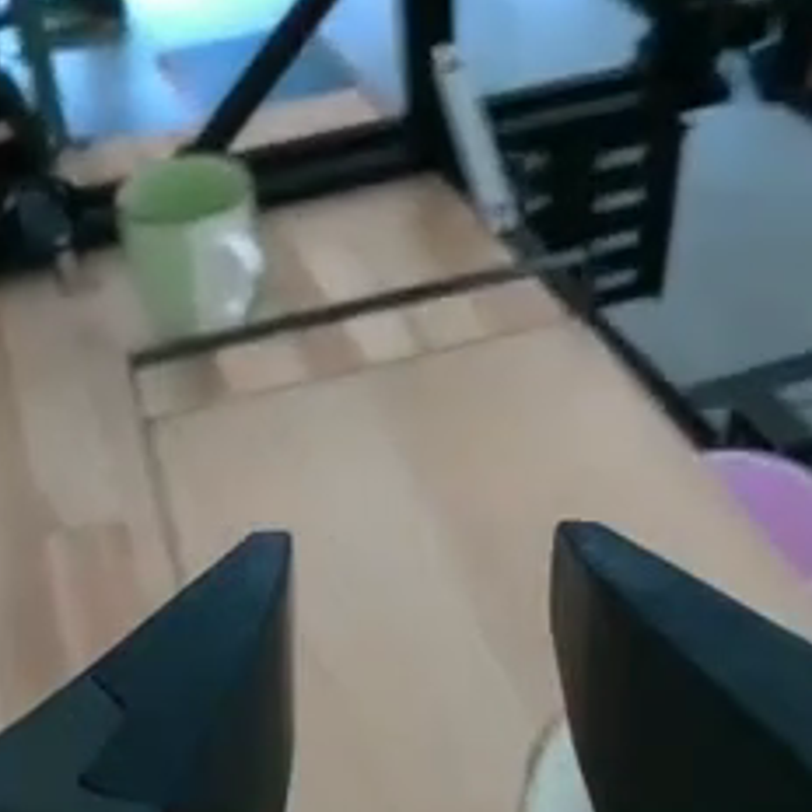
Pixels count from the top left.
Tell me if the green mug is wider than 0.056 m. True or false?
True
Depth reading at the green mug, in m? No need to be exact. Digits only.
0.70
